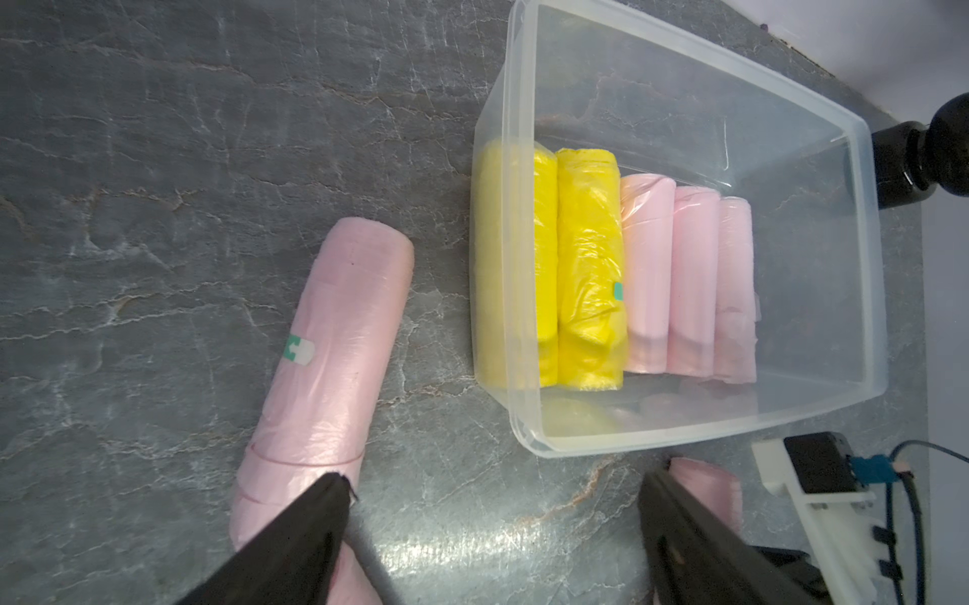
Query: L/R offset to the yellow roll at 593,341 from the tips?
Result: Right by 6.3cm.
Query: What's the approach-axis offset to the pink roll at 647,190 from the fingertips?
Result: 17.3cm.
Query: Is the gripper to the left of the pink roll at 647,190 in the image? Write 1 for yes and 0 for no.
Result: 1
Query: How far must the end effector move forward until its tips are level with the yellow roll at 593,341?
Result: 10.6cm.
